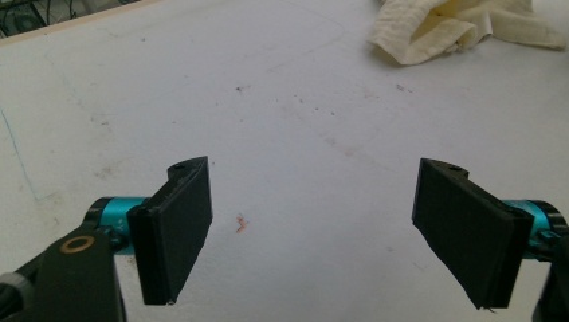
Q: Which sits closer to the camera, pixel (275, 216) or pixel (121, 59), in this frame?
A: Pixel (275, 216)
Q: How far does pixel (552, 302) sit from the cloth at pixel (456, 26)?
A: 12.6 inches
Q: Compute the depth difference, pixel (148, 15) minus the cloth at pixel (456, 26).
A: 2.9 inches
